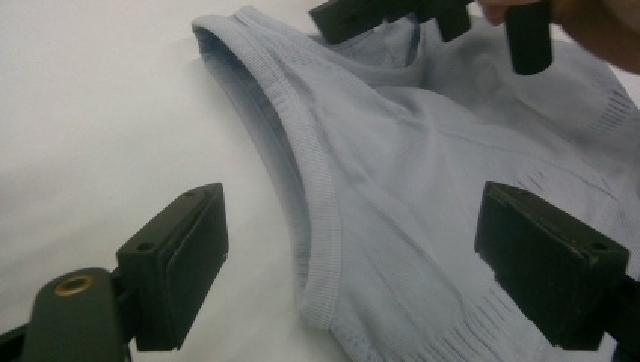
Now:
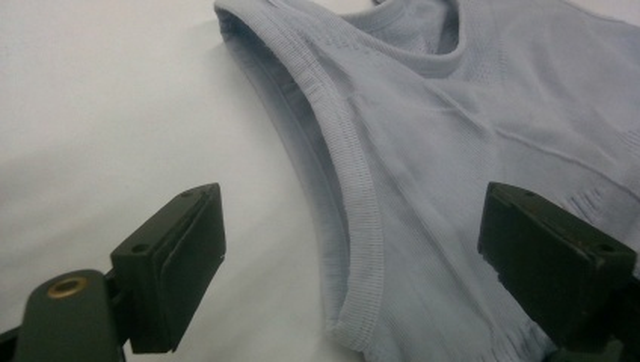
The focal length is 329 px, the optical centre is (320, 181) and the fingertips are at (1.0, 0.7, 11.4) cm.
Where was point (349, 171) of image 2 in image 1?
[310, 168]
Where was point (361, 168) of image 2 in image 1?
[321, 166]
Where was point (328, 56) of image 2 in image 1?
[293, 72]
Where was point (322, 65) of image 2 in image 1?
[288, 79]
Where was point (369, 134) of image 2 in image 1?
[328, 139]
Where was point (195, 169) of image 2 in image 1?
[176, 181]
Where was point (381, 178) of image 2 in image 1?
[339, 175]
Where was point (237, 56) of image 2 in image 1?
[216, 73]
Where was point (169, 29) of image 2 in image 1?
[150, 47]
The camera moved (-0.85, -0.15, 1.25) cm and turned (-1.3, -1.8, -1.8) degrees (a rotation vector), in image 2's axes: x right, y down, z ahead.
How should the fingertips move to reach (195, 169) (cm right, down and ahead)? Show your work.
Match in image 1: (176, 181)
Lens distortion: small
Without the rotation = (176, 181) rotated by (1.3, 1.8, 1.8) degrees = (188, 169)
Shift in x = 188 − 195 = -7 px, too small to triangulate
Estimated depth ≈ 16.5 cm
Right of the camera = (x − centre x) × depth / focal length = (195 − 320) × 16.5 / 329 = -6.3 cm
Down from the camera = (y − centre y) × depth / focal length = (169 − 181) × 16.5 / 329 = -0.6 cm
Offset = (right, down, depth) − fingertips = (-6.3, -0.6, 16.5) − (1.0, 0.7, 11.4) = (-7.3, -1.3, 5.1) cm
Is that point where the fingertips would close? no
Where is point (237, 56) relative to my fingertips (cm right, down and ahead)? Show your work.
Match in image 1: (216, 73)
Lens distortion: small
Without the rotation = (216, 73) rotated by (1.3, 1.8, 1.8) degrees = (230, 63)
Shift in x = 230 − 237 = -7 px, too small to triangulate
Estimated depth ≈ 20.5 cm
Right of the camera = (x − centre x) × depth / focal length = (237 − 320) × 20.5 / 329 = -5.2 cm
Down from the camera = (y − centre y) × depth / focal length = (56 − 181) × 20.5 / 329 = -7.8 cm
Offset = (right, down, depth) − fingertips = (-5.2, -7.8, 20.5) − (1.0, 0.7, 11.4) = (-6.2, -8.5, 9.1) cm
Is that point where the fingertips would close? no
